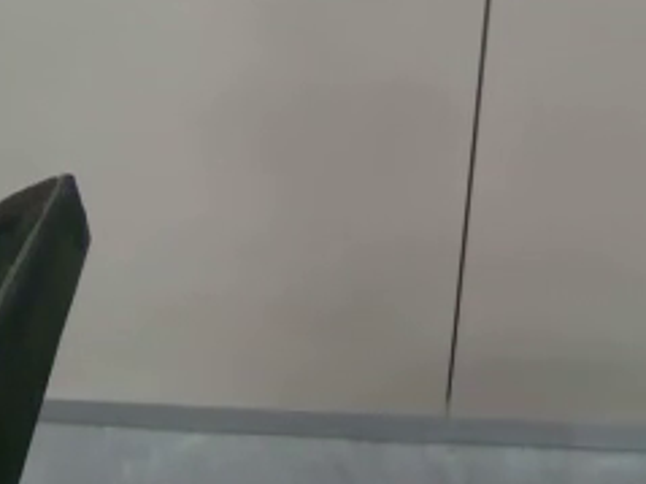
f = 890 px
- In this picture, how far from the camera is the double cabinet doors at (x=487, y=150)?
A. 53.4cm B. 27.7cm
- A
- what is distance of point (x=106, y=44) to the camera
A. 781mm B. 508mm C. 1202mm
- B
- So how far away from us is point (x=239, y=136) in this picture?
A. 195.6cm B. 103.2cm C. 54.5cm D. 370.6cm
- C
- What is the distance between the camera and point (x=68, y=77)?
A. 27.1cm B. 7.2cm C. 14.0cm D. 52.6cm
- D
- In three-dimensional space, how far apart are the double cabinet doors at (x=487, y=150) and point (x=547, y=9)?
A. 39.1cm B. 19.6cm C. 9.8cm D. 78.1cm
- C
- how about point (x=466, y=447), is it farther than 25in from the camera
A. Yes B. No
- A
